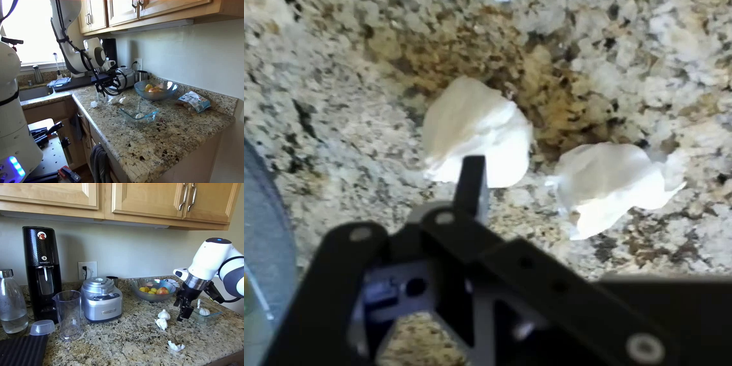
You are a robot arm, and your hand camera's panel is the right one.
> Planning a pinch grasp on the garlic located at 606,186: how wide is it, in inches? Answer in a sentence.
The garlic located at 606,186 is approximately 1.4 inches in width.
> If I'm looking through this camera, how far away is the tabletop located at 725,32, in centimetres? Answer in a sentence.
The tabletop located at 725,32 lies at roughly 21.4 centimetres from the camera.
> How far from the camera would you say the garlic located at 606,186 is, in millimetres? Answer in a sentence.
Measured from the camera, the garlic located at 606,186 is 226 millimetres away.
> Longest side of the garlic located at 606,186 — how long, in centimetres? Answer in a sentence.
Judging from the image, the garlic located at 606,186 is about 7.1 centimetres long.
